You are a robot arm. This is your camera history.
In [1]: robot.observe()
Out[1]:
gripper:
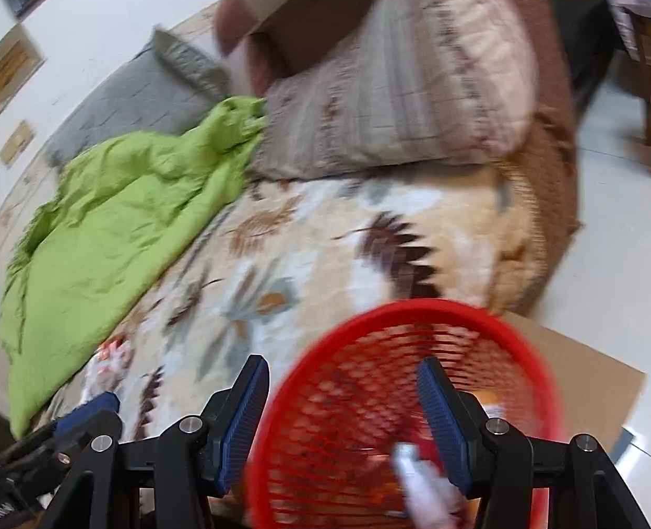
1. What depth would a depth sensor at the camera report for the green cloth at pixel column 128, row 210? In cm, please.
74.8
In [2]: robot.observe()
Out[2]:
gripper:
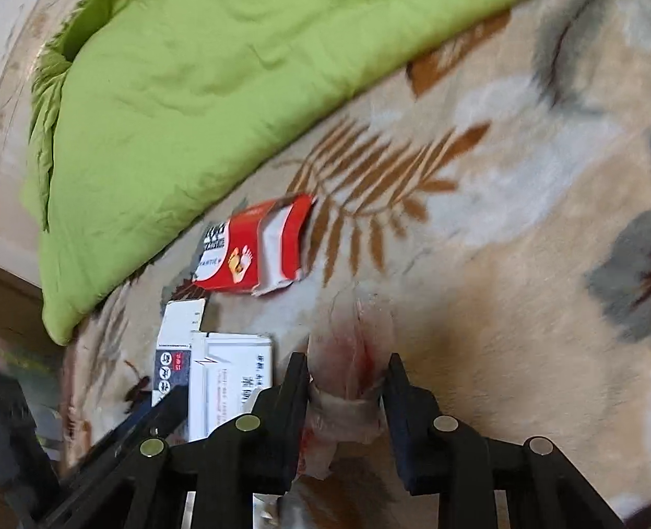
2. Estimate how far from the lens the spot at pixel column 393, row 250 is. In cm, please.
16.7
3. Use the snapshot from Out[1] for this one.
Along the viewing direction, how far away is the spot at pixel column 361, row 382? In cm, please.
26.1
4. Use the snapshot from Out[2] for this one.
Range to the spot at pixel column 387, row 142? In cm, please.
20.7
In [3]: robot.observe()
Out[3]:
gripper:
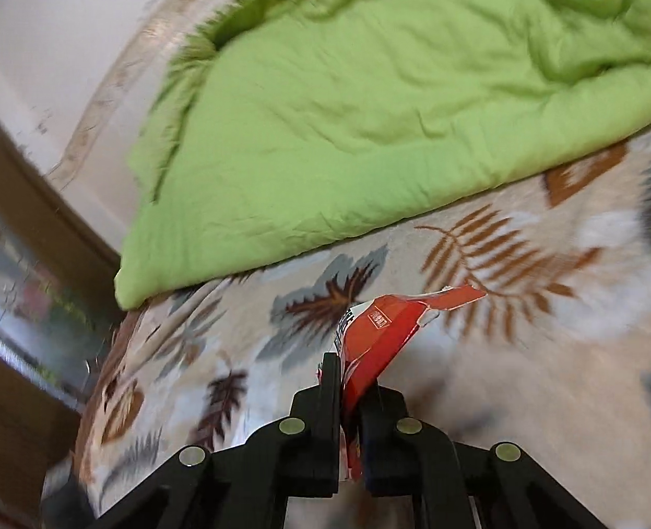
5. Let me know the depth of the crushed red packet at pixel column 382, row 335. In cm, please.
10.2
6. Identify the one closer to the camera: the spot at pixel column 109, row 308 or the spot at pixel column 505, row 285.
spot at pixel column 505, row 285
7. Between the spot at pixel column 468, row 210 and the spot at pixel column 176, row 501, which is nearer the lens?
spot at pixel column 176, row 501
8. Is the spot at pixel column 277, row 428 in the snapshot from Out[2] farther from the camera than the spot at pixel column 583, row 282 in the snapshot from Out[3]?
Nope.
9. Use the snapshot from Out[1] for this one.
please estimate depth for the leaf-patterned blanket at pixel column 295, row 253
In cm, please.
38.7
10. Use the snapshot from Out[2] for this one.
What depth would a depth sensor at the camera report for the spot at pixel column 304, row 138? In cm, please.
27.7
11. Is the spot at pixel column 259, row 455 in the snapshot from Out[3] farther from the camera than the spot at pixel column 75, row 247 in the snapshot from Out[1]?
Nope.
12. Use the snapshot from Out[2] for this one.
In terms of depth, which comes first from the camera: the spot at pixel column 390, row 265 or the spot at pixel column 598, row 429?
spot at pixel column 598, row 429
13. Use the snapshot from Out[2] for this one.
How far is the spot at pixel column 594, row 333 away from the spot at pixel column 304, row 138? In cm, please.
26.5
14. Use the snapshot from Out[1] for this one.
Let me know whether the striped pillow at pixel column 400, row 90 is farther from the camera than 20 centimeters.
Yep.
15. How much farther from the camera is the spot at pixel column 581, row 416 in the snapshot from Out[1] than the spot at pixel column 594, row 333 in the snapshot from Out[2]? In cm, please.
11.9
